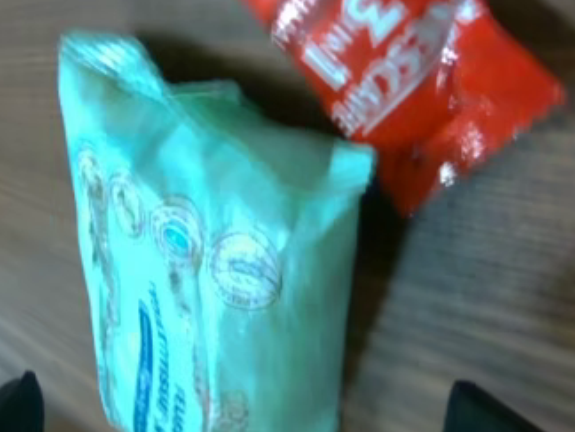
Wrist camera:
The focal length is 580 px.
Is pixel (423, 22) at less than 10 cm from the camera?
Yes
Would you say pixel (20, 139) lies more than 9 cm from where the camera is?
Yes
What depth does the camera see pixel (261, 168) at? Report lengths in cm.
9.5 cm
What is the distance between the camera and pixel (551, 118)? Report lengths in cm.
8.9 cm
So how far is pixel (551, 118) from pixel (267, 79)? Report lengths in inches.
2.1 in
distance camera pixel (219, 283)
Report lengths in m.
0.100 m
